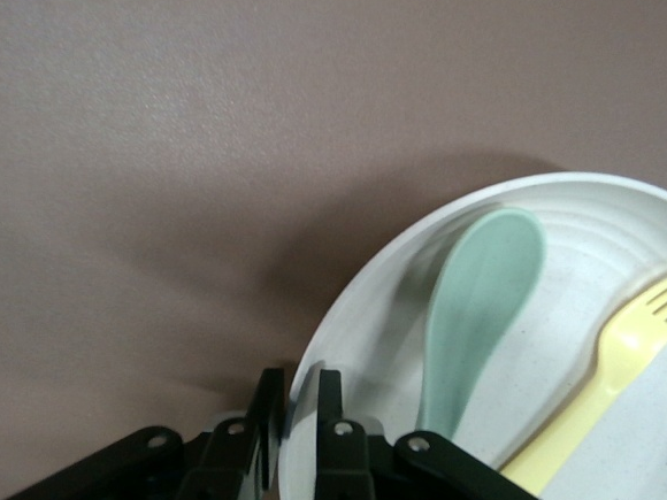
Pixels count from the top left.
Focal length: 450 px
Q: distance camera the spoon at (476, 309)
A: around 15.8 centimetres
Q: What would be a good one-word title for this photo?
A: Tableware
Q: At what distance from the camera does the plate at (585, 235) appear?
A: around 16.0 centimetres
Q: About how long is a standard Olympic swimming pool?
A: 50 metres
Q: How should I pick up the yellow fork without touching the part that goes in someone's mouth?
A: Hold it by the handle and keep clear of the tines.
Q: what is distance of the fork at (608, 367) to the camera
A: around 17.1 centimetres
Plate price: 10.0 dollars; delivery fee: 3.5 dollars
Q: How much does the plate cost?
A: The plate costs 10.0 dollars.
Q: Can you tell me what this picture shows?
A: A black gripper is at the edge of a white plate that holds a pale green utensil and a yellow fork, all on a brownish surface.
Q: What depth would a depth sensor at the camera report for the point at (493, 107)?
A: around 16.8 centimetres
